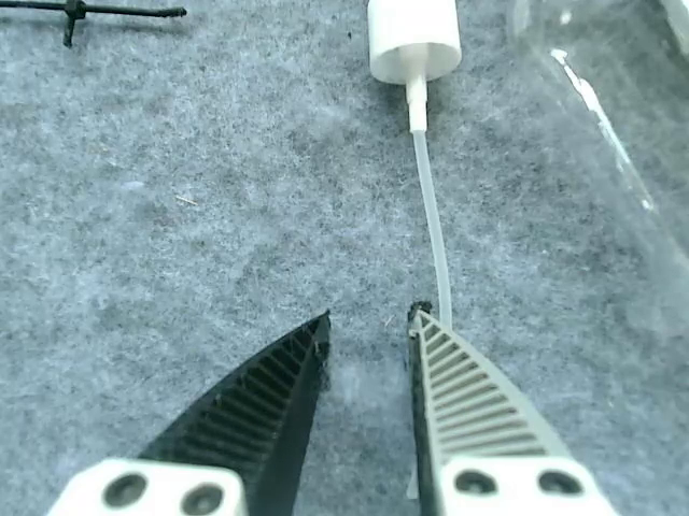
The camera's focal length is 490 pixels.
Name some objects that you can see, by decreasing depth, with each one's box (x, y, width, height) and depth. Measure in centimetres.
- clear plastic bottle: [508, 0, 181, 336]; 12.6 cm
- white spray pump: [368, 0, 94, 328]; 11.4 cm

